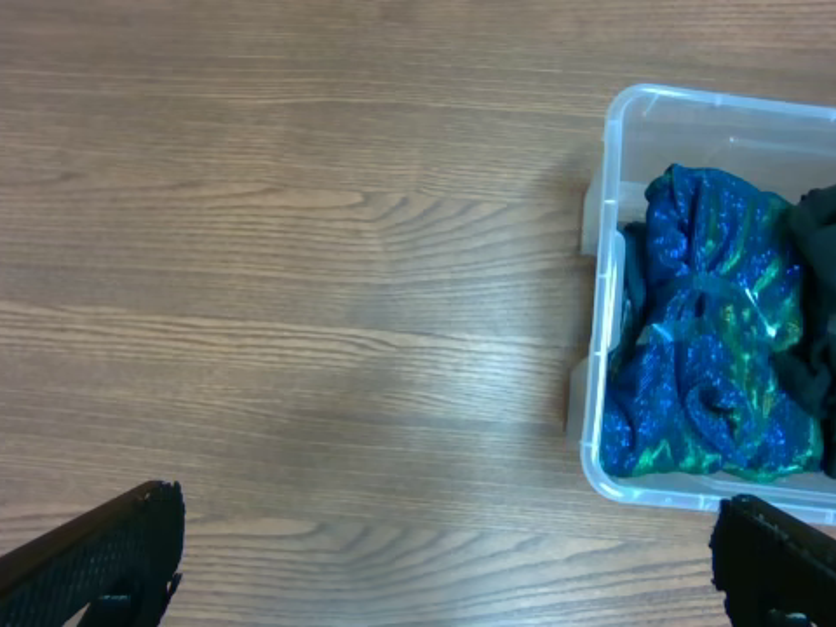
From the end effector fingertips to the container at (600,350) it is 0.278 m.
